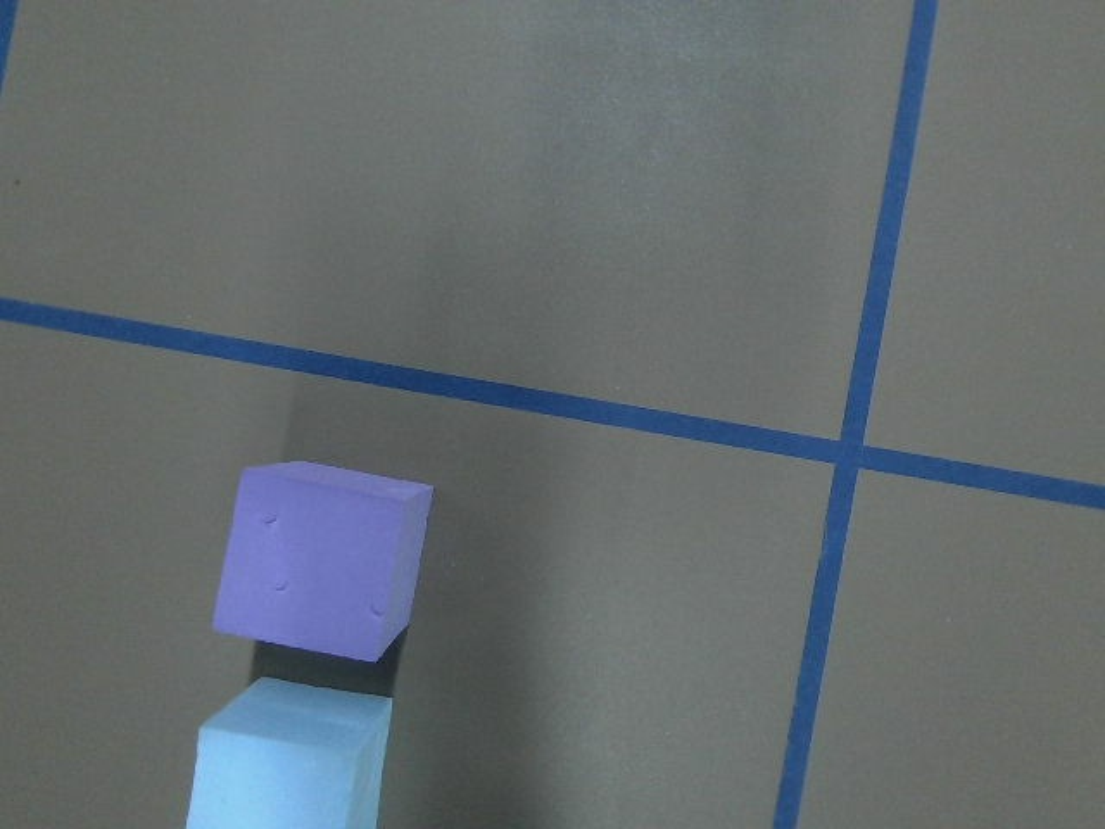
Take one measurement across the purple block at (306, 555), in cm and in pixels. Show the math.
True span: about 7.5 cm
Edge pixels: (230, 541), (416, 576)
Apparent span = sqrt((416 - 230)^2 + (576 - 541)^2) = 189 px
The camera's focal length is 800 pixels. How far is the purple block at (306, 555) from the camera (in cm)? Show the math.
Depth = focal length * true span / apparent span = 800 * 7.5 / 189 = 31.7 cm
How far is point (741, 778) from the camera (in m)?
0.35
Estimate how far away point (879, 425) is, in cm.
34.6
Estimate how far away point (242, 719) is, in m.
0.31
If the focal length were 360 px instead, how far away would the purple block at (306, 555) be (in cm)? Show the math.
Depth = focal length * true span / apparent span = 360 * 7.5 / 189 = 14.3 cm
